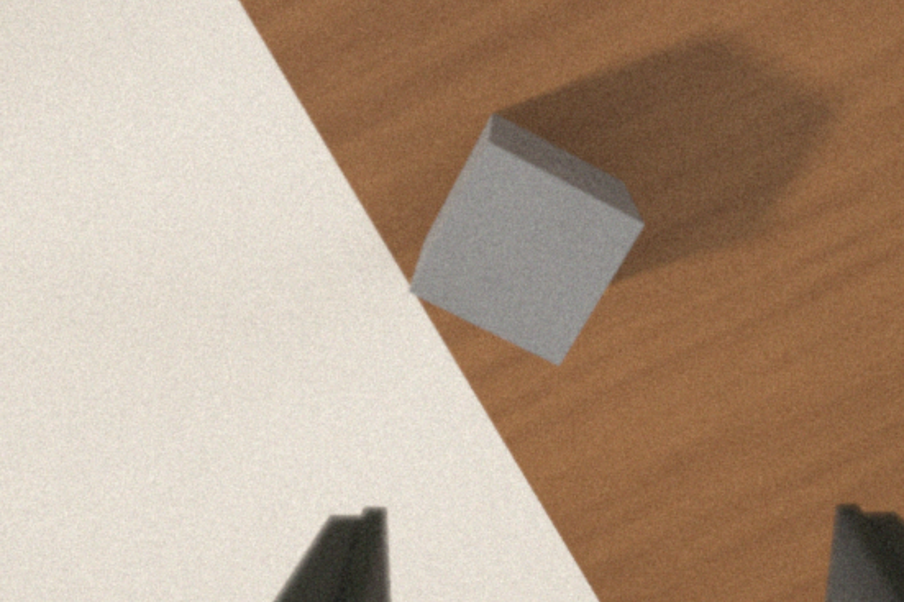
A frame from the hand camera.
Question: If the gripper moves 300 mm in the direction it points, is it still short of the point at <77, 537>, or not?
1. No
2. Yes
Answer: 1

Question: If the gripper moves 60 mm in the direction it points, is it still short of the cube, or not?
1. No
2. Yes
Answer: 2

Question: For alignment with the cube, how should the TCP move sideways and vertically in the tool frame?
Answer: left: 7 mm; up: 7 mm

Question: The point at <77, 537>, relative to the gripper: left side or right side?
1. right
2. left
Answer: 2

